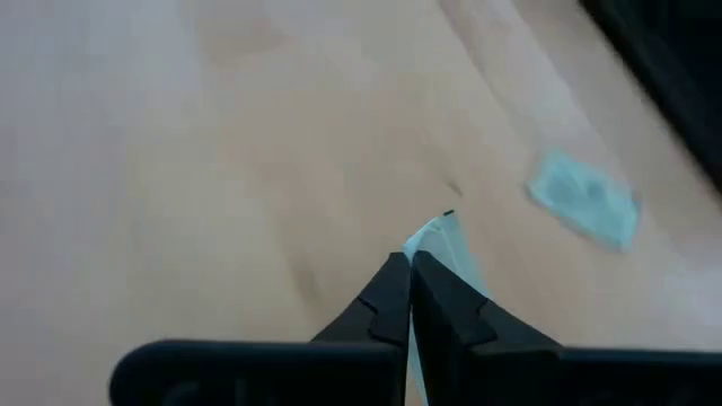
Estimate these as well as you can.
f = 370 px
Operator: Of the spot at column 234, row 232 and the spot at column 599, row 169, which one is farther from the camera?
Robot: The spot at column 599, row 169, it's more distant.
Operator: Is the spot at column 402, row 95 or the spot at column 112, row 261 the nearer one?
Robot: The nearer one is the spot at column 112, row 261.
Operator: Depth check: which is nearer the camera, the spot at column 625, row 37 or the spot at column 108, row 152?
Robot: The spot at column 108, row 152 is closer.
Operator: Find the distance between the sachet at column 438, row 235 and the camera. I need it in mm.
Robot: 181 mm from the camera.
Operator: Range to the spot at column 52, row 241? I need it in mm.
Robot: That's 161 mm.
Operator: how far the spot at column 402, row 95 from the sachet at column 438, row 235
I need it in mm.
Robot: ~81 mm
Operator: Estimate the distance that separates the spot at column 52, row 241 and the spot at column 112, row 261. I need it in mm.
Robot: I'd say 28 mm.
